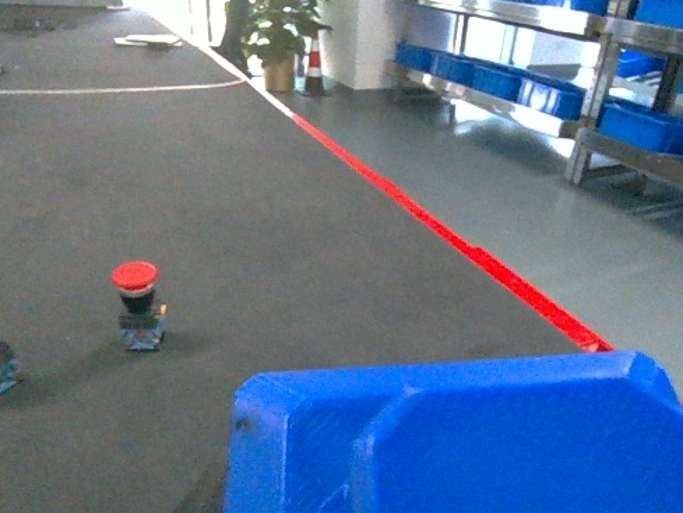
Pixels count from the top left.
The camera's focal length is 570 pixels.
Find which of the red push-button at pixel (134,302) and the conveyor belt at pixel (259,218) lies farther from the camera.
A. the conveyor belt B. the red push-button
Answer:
A
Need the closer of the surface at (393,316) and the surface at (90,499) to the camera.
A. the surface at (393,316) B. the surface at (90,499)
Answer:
B
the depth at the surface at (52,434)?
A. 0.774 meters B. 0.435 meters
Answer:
B
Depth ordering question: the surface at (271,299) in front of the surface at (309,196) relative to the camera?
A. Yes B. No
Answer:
A
